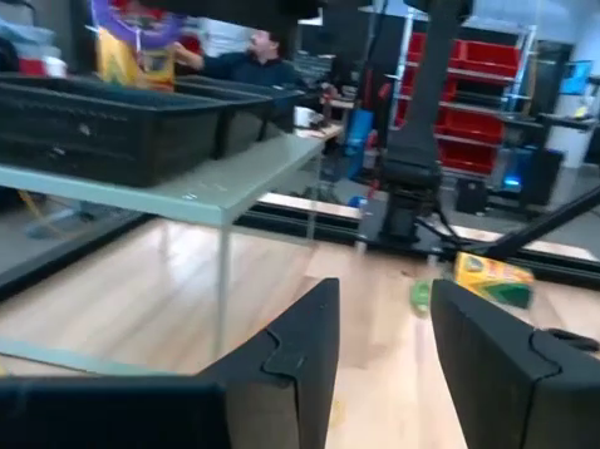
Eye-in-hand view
From the fingertips, how far forward (along the gripper axis) is the black basket at x=89, y=129?
=> 15 cm
Tell me whether the black basket at x=89, y=129 is left or right of the end effector.
=> left
